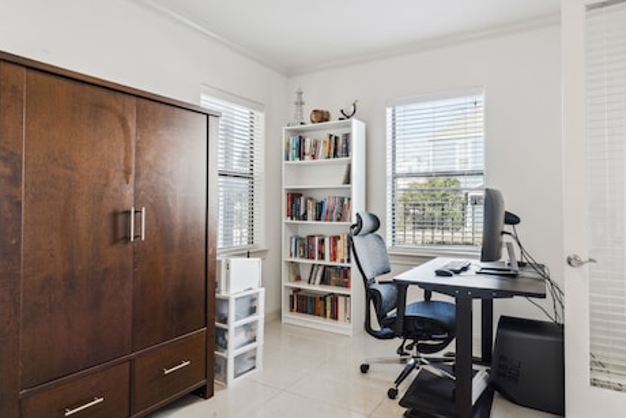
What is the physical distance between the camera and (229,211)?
3.73m

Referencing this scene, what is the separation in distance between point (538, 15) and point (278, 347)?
345cm

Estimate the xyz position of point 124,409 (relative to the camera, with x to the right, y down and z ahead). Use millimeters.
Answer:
(-964, 1023, 1981)

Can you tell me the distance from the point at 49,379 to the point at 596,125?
9.60 feet

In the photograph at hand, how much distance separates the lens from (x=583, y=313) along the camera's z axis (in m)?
2.07

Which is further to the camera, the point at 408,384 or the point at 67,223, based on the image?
the point at 408,384

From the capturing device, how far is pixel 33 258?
1.64 metres

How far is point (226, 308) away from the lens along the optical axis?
260cm

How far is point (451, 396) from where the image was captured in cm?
241

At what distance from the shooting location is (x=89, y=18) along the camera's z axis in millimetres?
2548

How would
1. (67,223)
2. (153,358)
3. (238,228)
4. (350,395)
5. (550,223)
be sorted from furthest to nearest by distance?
(238,228)
(550,223)
(350,395)
(153,358)
(67,223)

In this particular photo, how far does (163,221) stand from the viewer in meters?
2.17

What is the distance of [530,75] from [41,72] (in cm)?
342

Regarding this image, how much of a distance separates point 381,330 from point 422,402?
0.48 meters

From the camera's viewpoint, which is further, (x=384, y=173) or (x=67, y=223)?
(x=384, y=173)

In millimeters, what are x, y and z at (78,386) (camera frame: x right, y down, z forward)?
(-1082, 815, 1784)

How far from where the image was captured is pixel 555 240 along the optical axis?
10.5 ft

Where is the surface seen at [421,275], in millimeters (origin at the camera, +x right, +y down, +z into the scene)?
(665, 411, 2409)

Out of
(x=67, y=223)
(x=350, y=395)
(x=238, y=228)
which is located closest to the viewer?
(x=67, y=223)

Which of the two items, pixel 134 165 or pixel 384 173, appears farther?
pixel 384 173

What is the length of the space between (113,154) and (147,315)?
862mm

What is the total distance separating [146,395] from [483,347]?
2312mm

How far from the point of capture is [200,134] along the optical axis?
2.39m
